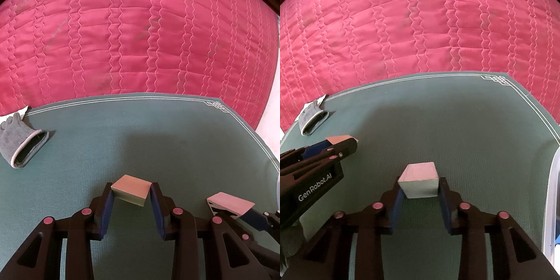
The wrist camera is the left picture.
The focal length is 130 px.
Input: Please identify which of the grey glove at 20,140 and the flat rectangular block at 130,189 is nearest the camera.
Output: The flat rectangular block
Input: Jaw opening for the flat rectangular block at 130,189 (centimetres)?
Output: 2.9 cm
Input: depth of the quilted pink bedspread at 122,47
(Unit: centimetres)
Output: 25.4 cm
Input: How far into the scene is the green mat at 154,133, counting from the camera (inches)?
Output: 8.6 in
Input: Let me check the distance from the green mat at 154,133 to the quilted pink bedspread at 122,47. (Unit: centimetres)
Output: 23.6 cm
